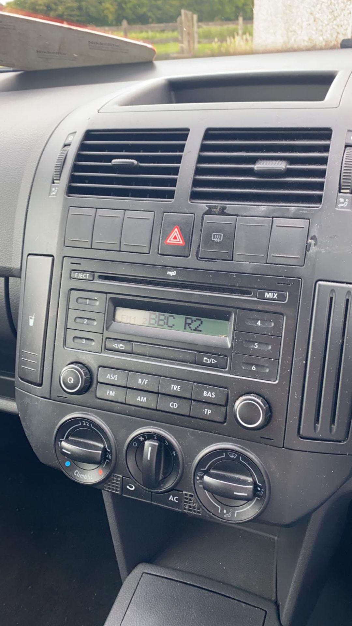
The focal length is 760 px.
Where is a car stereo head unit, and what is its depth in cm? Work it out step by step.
Pixel: (177, 345)
Edges: (57, 324), (290, 365)
Size in pixels = sqrt((290 - 57)^2 + (365 - 324)^2) = 237 px
Physical size: about 18.3 cm
Depth = focal length * physical size / size in pixels = 760 * 18.3 / 237 = 58.7 cm
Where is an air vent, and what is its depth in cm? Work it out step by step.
Pixel: (262, 166)
Edges: (196, 171), (326, 162)
Size in pixels = sqrt((326 - 196)^2 + (171 - 162)^2) = 130 px
Physical size: about 9.9 cm
Depth = focal length * physical size / size in pixels = 760 * 9.9 / 130 = 57.9 cm
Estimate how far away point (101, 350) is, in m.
0.62
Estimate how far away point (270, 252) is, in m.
0.56
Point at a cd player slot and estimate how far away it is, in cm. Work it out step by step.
Pixel: (176, 284)
Edges: (97, 276), (252, 293)
Size in pixels = sqrt((252 - 97)^2 + (293 - 276)^2) = 156 px
Physical size: about 12.0 cm
Depth = focal length * physical size / size in pixels = 760 * 12.0 / 156 = 58.5 cm
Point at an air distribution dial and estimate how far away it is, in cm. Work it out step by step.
Pixel: (230, 484)
Edges: (203, 452), (257, 514)
Size in pixels = sqrt((257 - 203)^2 + (514 - 452)^2) = 82 px
Physical size: about 6.3 cm
Depth = focal length * physical size / size in pixels = 760 * 6.3 / 82 = 58.4 cm
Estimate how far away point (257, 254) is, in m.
0.56
